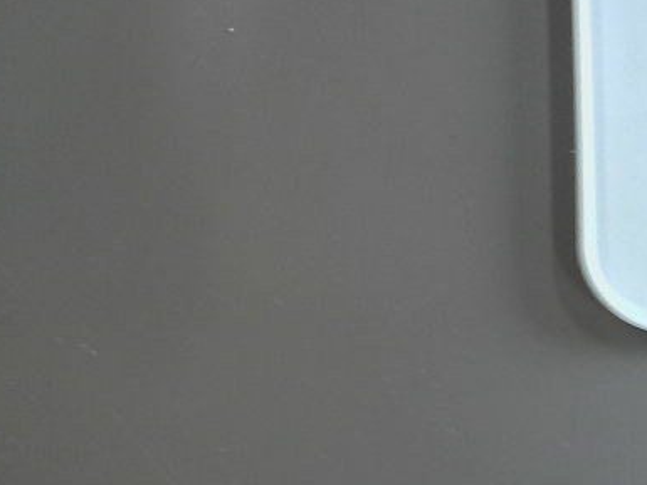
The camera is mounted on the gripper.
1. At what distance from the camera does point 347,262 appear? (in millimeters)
around 307 millimeters
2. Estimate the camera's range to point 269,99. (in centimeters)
around 31.4 centimeters
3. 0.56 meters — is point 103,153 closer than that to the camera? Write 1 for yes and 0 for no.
1
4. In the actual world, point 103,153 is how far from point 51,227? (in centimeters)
around 3.4 centimeters
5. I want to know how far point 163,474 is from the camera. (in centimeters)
around 29.5 centimeters
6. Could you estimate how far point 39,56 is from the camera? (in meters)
around 0.315 meters
